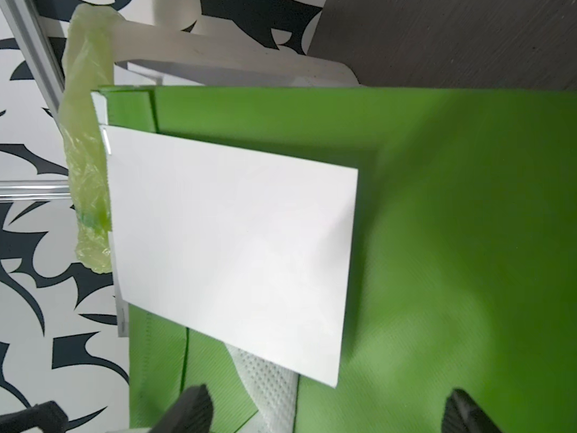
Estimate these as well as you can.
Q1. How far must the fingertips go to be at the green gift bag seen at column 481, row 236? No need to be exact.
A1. 8 centimeters, roughly.

